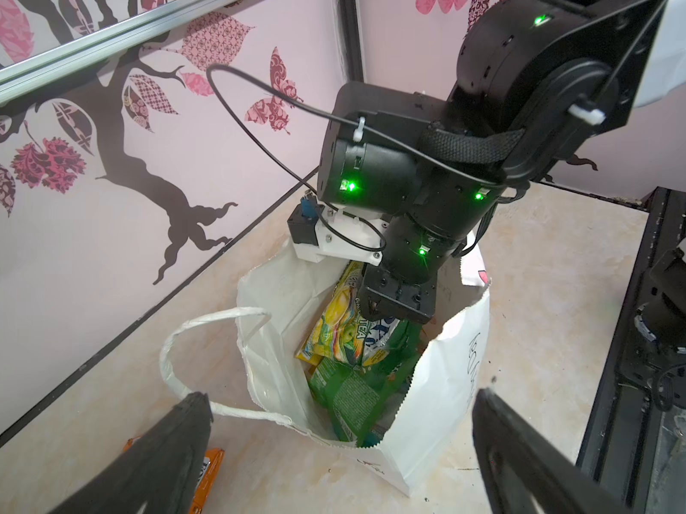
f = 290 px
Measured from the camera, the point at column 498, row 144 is 15.6 cm away.
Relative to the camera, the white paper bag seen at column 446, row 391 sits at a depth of 24.3 cm.
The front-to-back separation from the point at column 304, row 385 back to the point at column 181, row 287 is 28.9 cm.
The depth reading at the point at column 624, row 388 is 39.4 cm.
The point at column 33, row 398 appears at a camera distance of 54.4 cm.
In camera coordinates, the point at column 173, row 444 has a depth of 8.1 cm.
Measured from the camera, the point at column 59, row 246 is 49.3 cm away.
